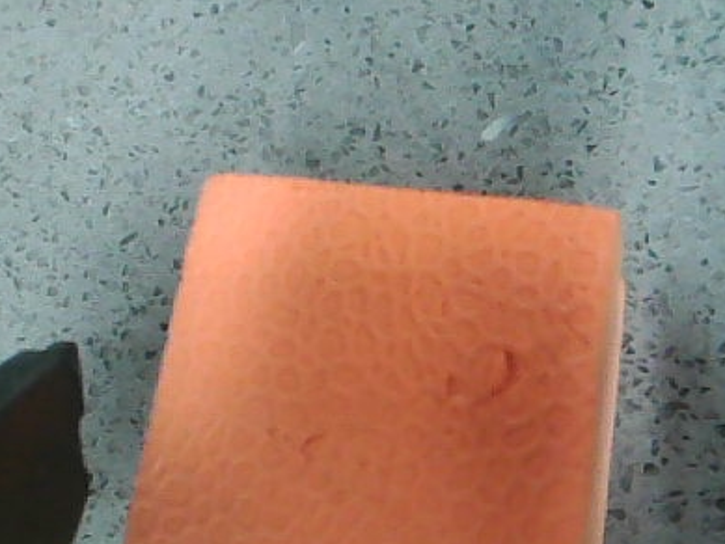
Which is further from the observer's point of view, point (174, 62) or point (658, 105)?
point (174, 62)

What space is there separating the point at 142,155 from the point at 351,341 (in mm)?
104

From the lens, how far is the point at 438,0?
194 millimetres

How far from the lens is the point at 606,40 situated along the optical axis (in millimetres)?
182

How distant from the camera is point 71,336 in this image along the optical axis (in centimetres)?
20.3

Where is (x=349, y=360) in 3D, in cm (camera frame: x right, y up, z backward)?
(-0.2, -1.1, -12.1)

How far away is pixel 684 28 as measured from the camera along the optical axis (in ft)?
0.584

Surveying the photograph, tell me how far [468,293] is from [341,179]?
0.080 metres

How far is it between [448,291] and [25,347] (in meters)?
0.122

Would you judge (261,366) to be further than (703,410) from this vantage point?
No

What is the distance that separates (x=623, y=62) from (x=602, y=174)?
0.94 inches

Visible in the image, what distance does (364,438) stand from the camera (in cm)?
11.8

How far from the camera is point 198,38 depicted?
20.9 centimetres

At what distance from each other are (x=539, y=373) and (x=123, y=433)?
11.1 centimetres

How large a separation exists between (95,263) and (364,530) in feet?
0.365

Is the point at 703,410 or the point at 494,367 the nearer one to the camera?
the point at 494,367

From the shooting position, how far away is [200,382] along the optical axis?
12.6cm

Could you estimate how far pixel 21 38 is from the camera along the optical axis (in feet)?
0.727

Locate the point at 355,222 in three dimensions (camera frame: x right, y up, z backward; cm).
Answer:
(-0.1, 0.7, -12.4)

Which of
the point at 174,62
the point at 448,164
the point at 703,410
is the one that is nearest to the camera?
the point at 703,410

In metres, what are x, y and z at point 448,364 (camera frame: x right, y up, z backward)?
(0.011, -0.012, -0.117)

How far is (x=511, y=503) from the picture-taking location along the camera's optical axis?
0.367ft

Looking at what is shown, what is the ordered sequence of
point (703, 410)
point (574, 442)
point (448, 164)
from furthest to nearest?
point (448, 164), point (703, 410), point (574, 442)
